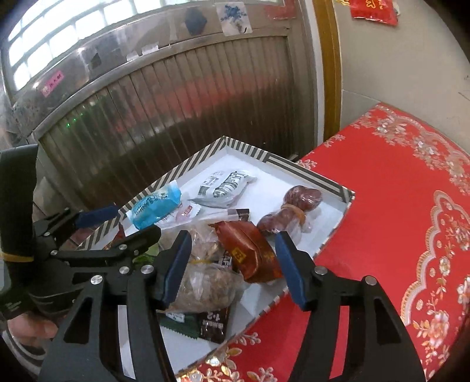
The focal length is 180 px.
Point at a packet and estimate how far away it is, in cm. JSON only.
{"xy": [224, 186], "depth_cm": 22.4}
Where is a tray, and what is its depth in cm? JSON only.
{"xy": [276, 174], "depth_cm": 24.1}
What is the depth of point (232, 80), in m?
0.337
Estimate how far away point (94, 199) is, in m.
0.284
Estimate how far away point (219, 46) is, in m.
0.275
